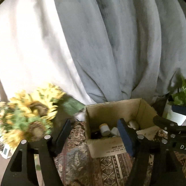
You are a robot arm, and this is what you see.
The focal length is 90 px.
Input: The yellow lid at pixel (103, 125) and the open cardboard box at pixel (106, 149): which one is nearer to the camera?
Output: Looks like the open cardboard box.
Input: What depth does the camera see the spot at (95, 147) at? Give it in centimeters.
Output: Depth: 20.7 cm.
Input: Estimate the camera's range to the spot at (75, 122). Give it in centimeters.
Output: 42.0 cm.
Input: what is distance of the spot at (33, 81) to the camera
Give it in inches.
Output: Close to 11.3 in.
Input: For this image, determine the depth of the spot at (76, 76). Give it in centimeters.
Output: Estimated at 35.4 cm.
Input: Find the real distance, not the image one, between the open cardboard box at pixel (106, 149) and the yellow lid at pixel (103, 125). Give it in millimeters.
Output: They're about 128 mm apart.
